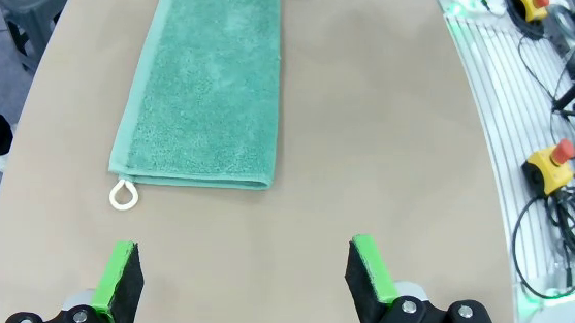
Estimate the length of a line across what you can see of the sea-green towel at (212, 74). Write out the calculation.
Real size ≈ 17.3 cm
Edges: (137, 69), (280, 79)
Apparent size = √((280 − 137)² + (79 − 69)²) = 143 px
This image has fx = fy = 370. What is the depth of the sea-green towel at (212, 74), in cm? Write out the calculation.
Distance = focal length × real size / apparent size = 370 × 17.3 / 143 = 44.8 cm
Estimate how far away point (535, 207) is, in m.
0.54
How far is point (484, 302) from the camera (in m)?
0.33
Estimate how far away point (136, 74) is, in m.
0.43
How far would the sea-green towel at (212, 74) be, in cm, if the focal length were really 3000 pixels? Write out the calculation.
Distance = focal length × real size / apparent size = 3000 × 17.3 / 143 = 362.9 cm
